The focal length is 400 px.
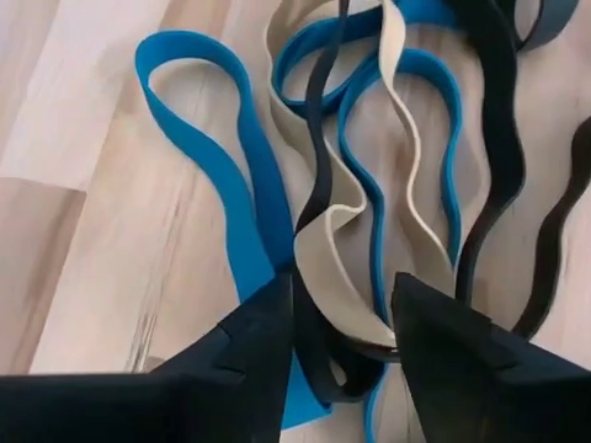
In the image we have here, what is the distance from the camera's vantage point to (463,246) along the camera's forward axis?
139 mm

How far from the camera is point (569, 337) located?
135mm

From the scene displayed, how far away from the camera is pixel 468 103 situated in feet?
0.509

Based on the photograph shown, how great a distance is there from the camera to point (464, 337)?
0.222ft

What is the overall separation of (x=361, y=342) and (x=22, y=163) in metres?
0.159

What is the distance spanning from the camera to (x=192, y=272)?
0.509 ft

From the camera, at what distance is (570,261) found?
140 mm

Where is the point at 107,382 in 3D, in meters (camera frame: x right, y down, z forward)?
(-0.016, 0.014, 0.035)

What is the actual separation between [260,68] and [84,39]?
0.276 ft

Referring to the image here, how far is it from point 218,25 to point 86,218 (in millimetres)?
100

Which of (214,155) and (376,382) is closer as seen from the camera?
(376,382)

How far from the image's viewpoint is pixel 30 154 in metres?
0.174

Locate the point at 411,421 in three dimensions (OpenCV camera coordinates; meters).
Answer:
(0.040, 0.069, 0.135)

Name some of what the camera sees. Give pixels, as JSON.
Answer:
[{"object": "blue band", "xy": [232, 185]}, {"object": "tan band", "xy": [342, 273]}, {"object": "black band", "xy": [498, 160]}]

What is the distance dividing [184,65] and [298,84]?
0.170ft

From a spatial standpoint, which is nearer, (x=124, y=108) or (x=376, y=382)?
(x=376, y=382)

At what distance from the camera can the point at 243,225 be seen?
0.152m
